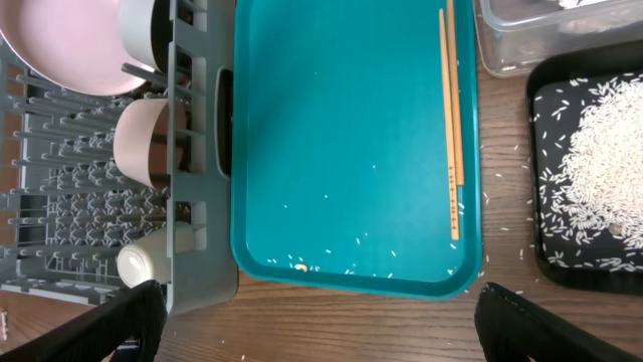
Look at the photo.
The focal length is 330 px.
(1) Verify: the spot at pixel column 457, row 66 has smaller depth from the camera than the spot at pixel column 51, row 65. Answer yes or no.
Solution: Yes
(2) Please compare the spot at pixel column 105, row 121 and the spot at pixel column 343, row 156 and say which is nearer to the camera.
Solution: The spot at pixel column 343, row 156
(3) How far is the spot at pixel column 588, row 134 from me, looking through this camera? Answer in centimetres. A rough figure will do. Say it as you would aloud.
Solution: Twenty-eight centimetres
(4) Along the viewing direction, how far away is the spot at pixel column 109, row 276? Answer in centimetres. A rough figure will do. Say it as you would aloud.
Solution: Fifty-three centimetres
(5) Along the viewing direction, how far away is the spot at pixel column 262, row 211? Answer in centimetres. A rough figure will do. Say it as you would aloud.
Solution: Forty-three centimetres
